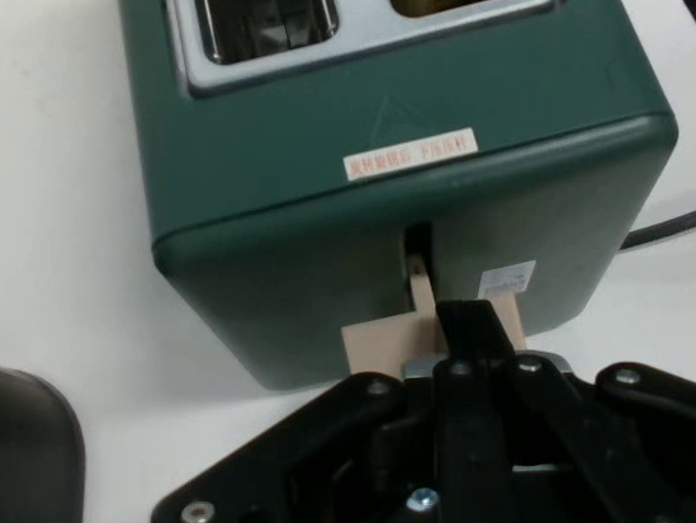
If I'm looking through this camera, how far away is point x=275, y=465, in cm? Answer: 12.2
How far into the scene is point x=553, y=53, counting from the camera, in cm? Answer: 17.6
Which of point x=596, y=135 or point x=302, y=321 is the shorter distance from the camera? Answer: point x=596, y=135
Work out how far point x=302, y=321 is from point x=359, y=382. Answer in cm. Answer: 7.4
Judging from the image, how far is point x=162, y=340 from point x=553, y=53, in cm? Answer: 20.2
Tell me the distance from the camera to point x=359, y=382. Answer in cm. Answer: 14.8
what is distance of point x=162, y=340 to the camera
Answer in cm. Answer: 31.5
